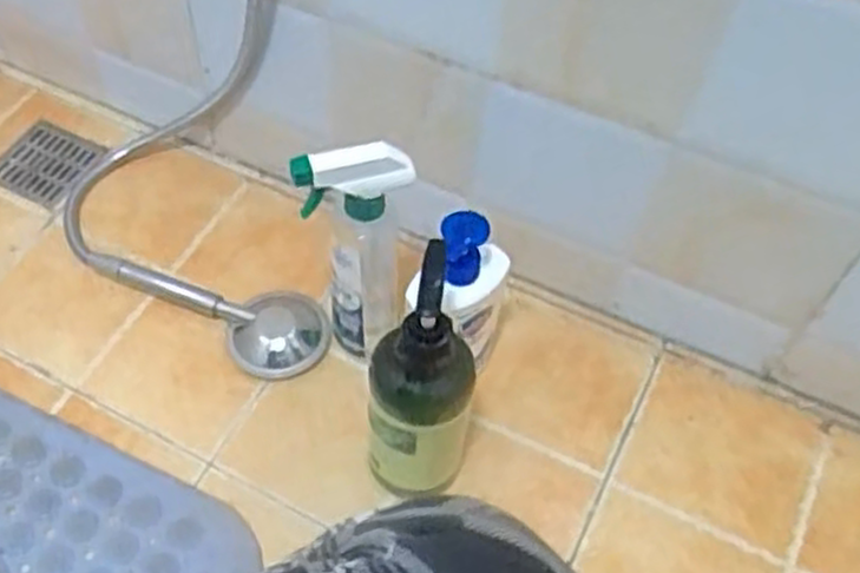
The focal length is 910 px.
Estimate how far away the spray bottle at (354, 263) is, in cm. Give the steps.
Opposite edges: (311, 152), (366, 358)
Physical span ≈ 17.5 cm
Apparent span = √((366 − 311)² + (358 − 152)²) = 213 px
Depth = focal length × physical span / apparent span = 910 × 17.5 / 213 = 74.8 cm
